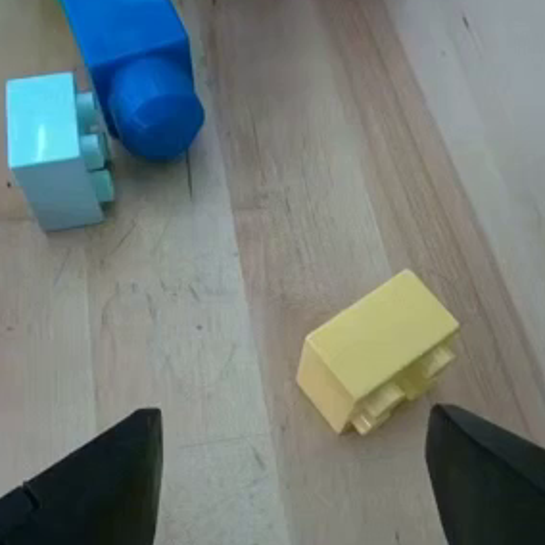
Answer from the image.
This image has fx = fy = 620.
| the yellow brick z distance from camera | 14.1 cm |
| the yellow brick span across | 2.8 cm |
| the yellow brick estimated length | 4.1 cm |
